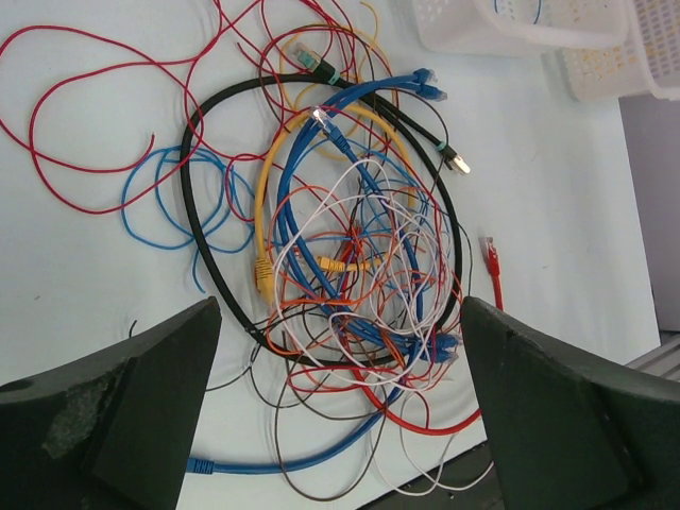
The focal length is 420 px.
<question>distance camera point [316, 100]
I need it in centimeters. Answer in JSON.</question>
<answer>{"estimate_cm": 36.3}</answer>
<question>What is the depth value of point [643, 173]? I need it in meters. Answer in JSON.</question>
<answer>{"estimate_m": 0.700}</answer>
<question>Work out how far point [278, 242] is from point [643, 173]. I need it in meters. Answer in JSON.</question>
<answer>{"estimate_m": 0.687}</answer>
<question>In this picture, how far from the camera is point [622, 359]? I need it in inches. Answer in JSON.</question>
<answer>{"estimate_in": 23.3}</answer>
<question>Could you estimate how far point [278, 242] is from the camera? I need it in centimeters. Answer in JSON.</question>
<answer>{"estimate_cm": 32.7}</answer>
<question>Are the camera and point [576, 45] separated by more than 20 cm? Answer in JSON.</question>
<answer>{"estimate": true}</answer>
